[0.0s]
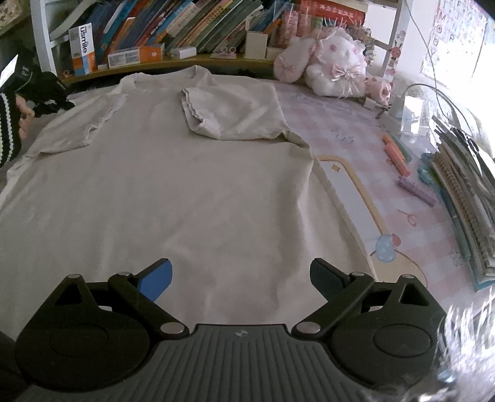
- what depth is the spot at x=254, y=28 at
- 46.5 cm.
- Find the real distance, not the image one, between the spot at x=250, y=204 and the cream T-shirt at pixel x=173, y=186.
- Close to 8.7 cm.
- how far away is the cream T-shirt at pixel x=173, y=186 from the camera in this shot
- 24.7 cm from the camera.
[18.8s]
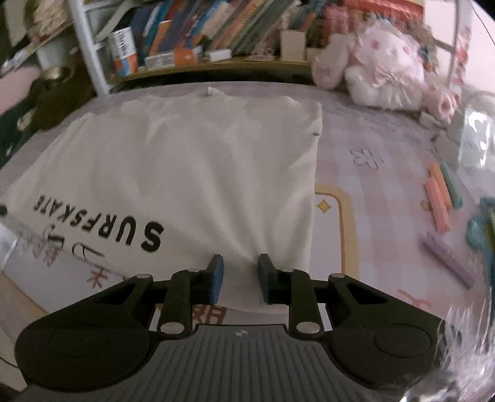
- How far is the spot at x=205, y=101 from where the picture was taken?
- Roughly 35.7 cm.
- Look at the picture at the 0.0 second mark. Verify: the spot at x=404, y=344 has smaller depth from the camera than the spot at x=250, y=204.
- yes
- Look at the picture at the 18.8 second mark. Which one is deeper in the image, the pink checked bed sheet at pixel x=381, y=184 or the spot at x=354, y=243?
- The pink checked bed sheet at pixel x=381, y=184 sits farther back.
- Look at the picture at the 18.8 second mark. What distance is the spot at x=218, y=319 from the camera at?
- The camera is 13.8 cm from the spot at x=218, y=319.
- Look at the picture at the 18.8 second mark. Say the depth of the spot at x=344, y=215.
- The camera is 20.4 cm from the spot at x=344, y=215.
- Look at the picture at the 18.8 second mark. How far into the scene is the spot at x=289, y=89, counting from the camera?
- It's roughly 40.3 cm from the lens.
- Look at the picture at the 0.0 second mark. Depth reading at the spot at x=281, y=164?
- Close to 27.6 cm.
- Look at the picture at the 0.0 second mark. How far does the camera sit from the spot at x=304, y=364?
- I'd say 4.3 cm.
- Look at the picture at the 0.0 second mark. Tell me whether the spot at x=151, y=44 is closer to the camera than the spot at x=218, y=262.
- no
